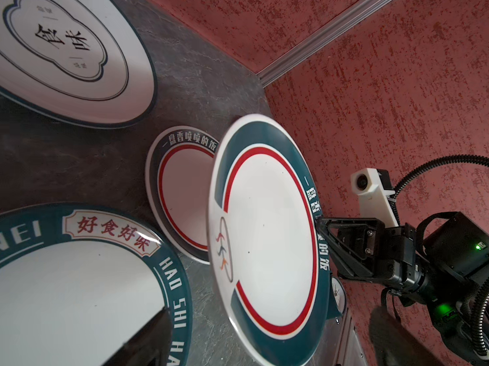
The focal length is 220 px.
- depth of the cream plate seen at [267, 253]: 0.176 meters.
